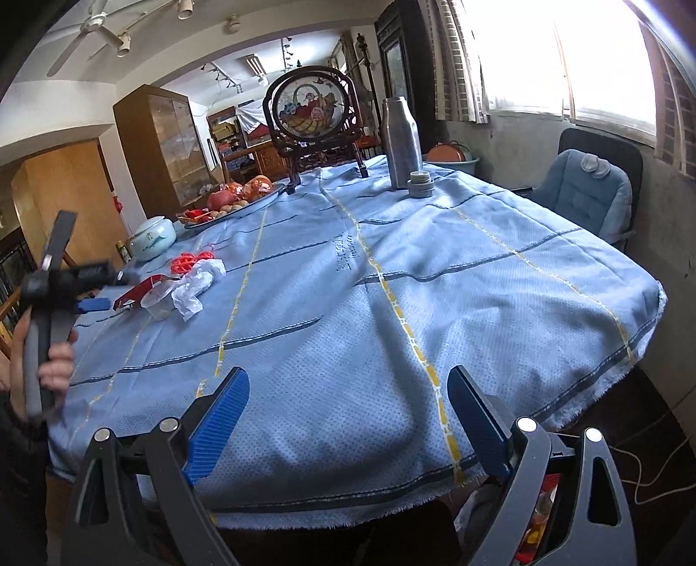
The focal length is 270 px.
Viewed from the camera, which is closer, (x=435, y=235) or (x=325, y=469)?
(x=325, y=469)

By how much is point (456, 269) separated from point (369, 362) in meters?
0.138

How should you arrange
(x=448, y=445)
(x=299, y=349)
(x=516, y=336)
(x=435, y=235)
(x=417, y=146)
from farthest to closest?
(x=417, y=146), (x=435, y=235), (x=299, y=349), (x=516, y=336), (x=448, y=445)

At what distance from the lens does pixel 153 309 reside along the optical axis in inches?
10.73

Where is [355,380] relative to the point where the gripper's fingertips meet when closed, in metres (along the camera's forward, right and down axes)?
(0.026, 0.002, 0.013)

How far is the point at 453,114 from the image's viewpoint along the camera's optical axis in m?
1.138

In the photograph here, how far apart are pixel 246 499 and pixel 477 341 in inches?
6.73

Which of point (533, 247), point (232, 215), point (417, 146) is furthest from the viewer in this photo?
point (232, 215)

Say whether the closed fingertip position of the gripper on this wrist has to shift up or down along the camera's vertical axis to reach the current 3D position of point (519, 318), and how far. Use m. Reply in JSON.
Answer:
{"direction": "up", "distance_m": 0.021}

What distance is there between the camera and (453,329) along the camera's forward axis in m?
0.168

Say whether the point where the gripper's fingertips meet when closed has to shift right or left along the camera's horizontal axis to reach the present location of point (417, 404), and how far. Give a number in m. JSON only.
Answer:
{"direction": "right", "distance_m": 0.034}

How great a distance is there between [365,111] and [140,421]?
3.148 meters

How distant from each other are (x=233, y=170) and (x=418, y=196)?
14.700 ft

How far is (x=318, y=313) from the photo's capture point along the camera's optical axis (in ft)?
0.762

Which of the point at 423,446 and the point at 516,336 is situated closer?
the point at 423,446

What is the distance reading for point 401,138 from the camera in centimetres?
45.0

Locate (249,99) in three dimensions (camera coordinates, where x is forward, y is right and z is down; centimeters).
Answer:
(374.4, -188.0, -369.5)

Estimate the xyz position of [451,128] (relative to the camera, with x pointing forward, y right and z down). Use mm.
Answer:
(1507, 702, -1172)

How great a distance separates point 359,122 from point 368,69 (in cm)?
218.5

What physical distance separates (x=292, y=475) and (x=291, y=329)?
0.126 meters

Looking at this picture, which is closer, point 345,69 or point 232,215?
point 232,215

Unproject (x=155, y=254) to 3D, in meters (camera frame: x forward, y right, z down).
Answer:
(0.544, -0.495, -0.109)

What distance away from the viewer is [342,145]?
2.197 ft

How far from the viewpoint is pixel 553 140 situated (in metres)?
0.764

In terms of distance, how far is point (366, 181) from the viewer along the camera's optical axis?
0.617 meters

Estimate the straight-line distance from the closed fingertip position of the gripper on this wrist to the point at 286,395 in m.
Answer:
0.054

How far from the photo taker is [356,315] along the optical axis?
0.202 metres
